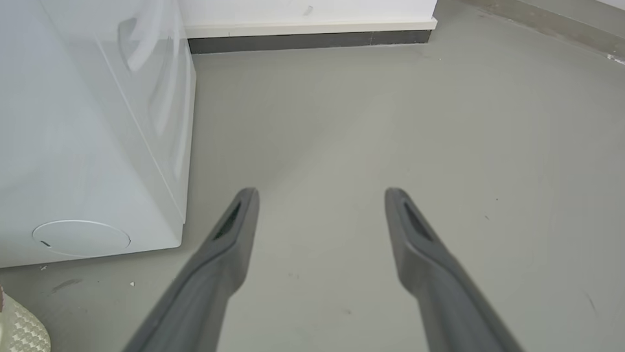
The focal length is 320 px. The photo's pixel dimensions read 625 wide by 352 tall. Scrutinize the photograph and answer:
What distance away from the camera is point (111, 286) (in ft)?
1.584

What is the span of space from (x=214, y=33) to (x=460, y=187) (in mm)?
707

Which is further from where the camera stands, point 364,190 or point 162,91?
point 364,190

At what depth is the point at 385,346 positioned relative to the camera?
17.85 inches

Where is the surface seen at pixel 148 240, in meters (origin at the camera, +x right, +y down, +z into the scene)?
(-0.238, 0.093, 0.463)

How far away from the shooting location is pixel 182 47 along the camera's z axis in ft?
2.270

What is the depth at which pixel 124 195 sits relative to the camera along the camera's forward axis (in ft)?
1.228

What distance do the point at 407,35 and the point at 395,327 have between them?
31.01 inches

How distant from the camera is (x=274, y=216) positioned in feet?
1.894

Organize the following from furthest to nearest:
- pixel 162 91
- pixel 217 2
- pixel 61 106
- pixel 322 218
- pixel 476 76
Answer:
1. pixel 476 76
2. pixel 217 2
3. pixel 322 218
4. pixel 162 91
5. pixel 61 106

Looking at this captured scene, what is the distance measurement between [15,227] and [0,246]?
58 millimetres

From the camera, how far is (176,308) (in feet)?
0.221

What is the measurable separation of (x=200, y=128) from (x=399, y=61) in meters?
0.566

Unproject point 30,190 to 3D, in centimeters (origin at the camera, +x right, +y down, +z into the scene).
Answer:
(-30.3, 1.6, 33.8)

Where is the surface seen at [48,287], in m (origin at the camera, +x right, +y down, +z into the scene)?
(-0.401, 0.169, 0.474)

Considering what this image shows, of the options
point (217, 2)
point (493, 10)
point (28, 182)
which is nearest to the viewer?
point (28, 182)

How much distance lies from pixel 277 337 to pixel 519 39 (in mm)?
1127

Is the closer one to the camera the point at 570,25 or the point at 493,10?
the point at 570,25

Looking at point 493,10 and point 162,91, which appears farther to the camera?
point 493,10

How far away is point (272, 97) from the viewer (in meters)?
0.778

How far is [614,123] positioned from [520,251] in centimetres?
53.2

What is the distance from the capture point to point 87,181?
0.344 meters

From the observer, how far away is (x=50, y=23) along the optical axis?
21.8 centimetres
